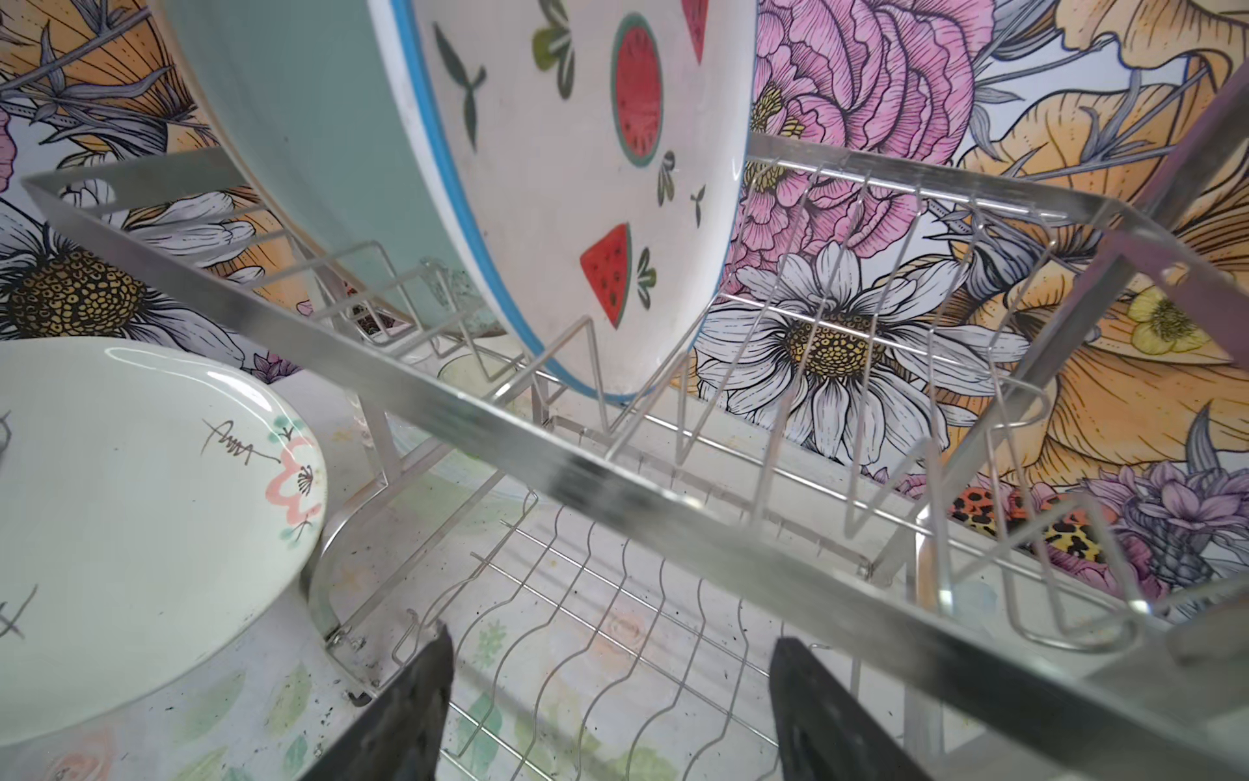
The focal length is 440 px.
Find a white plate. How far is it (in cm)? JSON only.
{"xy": [162, 467], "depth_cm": 24.9}
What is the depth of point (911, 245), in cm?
42.6
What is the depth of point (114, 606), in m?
0.210
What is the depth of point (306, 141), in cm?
12.0
